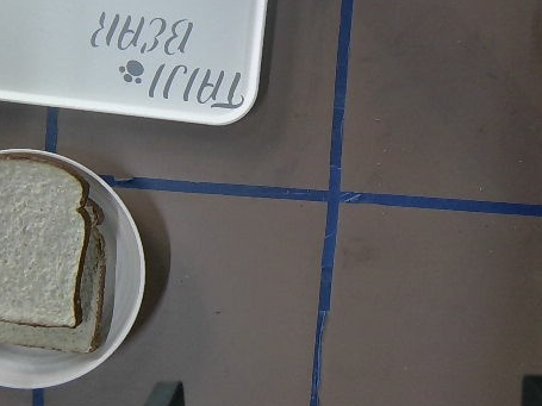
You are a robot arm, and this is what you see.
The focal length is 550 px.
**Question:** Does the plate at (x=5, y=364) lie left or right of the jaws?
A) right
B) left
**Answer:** B

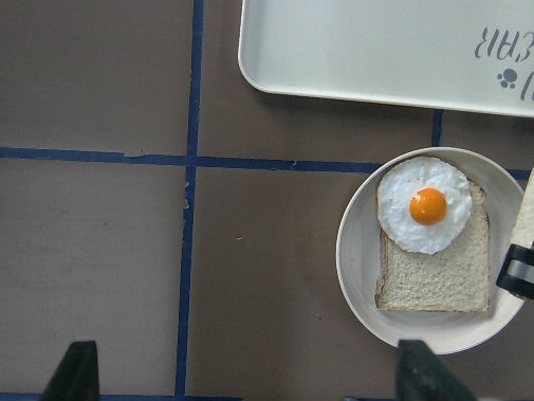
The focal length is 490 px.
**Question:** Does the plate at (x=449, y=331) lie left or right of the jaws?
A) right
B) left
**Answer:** A

